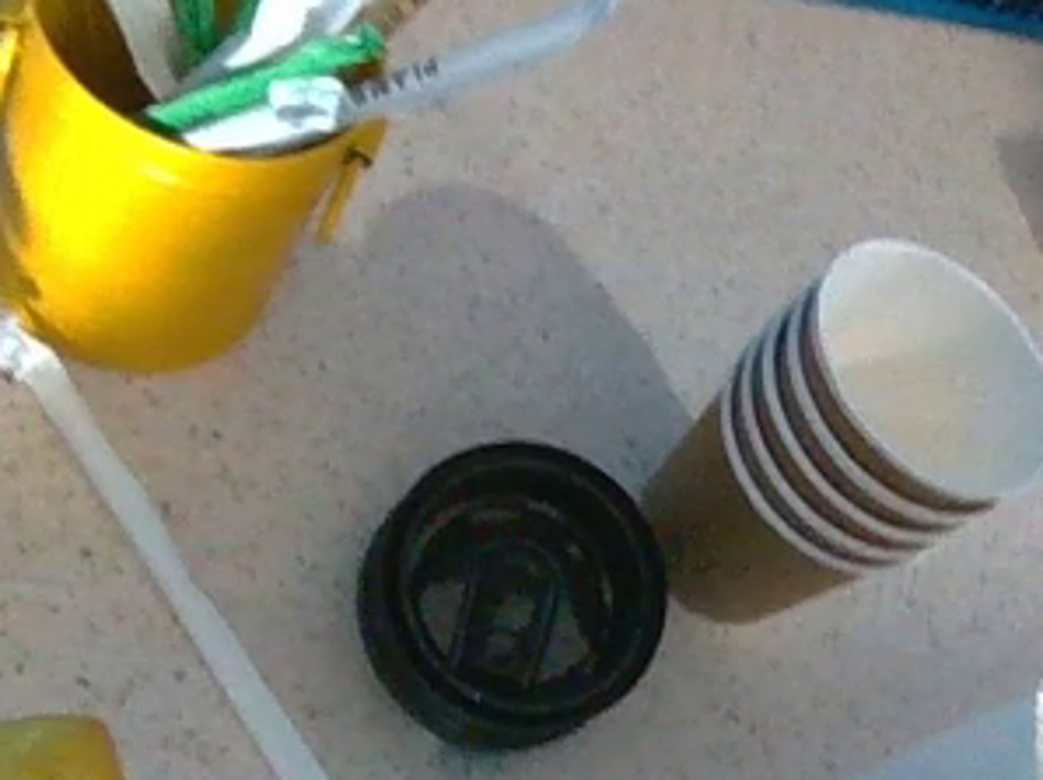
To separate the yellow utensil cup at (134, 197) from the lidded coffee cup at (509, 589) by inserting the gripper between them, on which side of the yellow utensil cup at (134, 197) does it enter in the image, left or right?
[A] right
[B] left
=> A
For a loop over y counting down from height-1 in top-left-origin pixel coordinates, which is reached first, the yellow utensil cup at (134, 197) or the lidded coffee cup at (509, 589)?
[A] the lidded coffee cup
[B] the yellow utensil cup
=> A
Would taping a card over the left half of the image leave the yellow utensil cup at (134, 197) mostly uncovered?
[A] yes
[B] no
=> B
